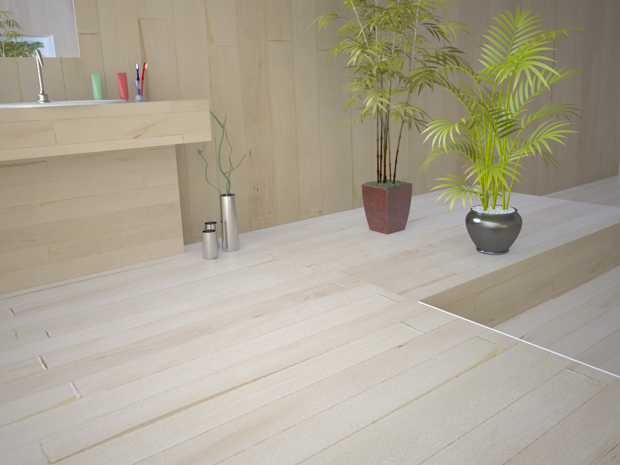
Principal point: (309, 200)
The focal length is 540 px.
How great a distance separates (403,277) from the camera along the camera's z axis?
2294 millimetres

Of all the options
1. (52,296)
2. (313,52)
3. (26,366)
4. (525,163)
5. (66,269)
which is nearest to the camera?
(26,366)

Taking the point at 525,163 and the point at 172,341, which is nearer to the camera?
the point at 172,341

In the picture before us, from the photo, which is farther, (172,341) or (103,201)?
(103,201)

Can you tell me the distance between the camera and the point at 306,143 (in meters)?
3.30

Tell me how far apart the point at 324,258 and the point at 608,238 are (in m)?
1.63

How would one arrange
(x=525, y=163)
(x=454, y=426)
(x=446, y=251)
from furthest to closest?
(x=525, y=163), (x=446, y=251), (x=454, y=426)

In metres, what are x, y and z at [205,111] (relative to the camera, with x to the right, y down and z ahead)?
(-0.45, -0.38, 2.29)

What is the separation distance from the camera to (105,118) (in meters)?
2.04

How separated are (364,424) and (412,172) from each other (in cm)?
280

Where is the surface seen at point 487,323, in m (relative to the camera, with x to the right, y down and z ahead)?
(0.78, 0.54, 2.35)

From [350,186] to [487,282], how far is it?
1433mm

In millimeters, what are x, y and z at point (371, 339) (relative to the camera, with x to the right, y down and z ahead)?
(199, 451, 1737)

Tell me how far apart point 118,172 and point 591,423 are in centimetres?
209

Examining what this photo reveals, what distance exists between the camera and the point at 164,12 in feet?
8.71

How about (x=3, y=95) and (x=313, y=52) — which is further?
(x=313, y=52)

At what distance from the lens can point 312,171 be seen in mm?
3356

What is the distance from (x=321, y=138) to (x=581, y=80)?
327 centimetres

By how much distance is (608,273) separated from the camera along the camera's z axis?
2.99m

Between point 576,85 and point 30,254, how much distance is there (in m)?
4.93

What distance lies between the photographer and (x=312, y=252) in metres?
2.68

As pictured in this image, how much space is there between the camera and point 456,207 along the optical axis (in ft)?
11.6

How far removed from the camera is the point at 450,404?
4.49ft
